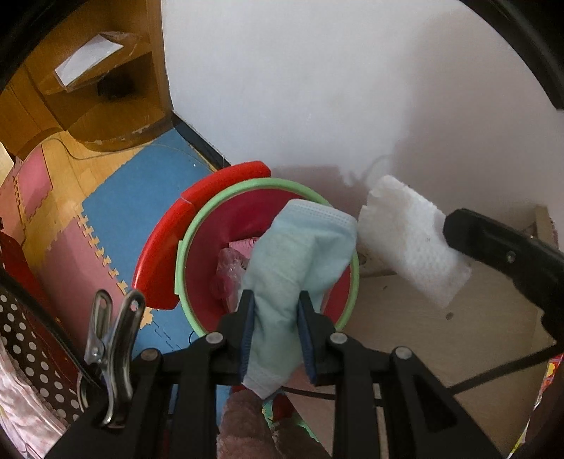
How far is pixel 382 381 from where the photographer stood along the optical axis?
0.208 ft

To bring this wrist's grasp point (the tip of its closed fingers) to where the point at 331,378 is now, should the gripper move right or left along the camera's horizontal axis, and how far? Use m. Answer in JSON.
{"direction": "right", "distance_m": 0.022}

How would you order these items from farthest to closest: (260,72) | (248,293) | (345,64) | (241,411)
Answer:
(241,411) → (260,72) → (345,64) → (248,293)

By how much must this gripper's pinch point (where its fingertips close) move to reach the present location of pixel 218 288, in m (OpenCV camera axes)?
(-0.101, 0.052, 0.256)

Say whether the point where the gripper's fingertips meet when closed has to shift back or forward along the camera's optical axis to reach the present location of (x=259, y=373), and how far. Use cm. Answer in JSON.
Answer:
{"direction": "back", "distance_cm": 1.9}

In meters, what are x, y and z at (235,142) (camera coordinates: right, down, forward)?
(-0.105, -0.276, 0.552)

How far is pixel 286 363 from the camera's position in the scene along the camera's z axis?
11.3 centimetres

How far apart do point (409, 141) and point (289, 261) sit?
0.25m

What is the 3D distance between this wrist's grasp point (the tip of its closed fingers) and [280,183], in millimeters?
190

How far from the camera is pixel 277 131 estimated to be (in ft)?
1.34

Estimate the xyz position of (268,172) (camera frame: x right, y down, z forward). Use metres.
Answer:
(-0.007, -0.105, 0.320)

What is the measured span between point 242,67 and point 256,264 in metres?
0.40

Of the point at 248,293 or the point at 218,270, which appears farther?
the point at 218,270

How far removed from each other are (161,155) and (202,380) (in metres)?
0.90

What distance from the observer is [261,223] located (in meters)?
0.40

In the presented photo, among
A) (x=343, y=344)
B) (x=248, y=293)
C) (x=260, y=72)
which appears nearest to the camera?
(x=343, y=344)

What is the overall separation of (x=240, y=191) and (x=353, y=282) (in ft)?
0.64

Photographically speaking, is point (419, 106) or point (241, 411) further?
point (241, 411)

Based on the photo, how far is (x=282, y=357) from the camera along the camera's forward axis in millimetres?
112

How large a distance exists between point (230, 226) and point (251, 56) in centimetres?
32.0

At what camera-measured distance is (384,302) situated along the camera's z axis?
37.6 centimetres

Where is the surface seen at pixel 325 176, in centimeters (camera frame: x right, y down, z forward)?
(10.6, -13.0, 41.2)

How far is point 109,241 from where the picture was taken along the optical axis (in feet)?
2.09

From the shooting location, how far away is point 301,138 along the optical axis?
0.38m

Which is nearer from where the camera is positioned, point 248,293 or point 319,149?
point 248,293

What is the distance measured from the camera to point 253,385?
4.44 inches

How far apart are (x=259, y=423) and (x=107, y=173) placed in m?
1.03
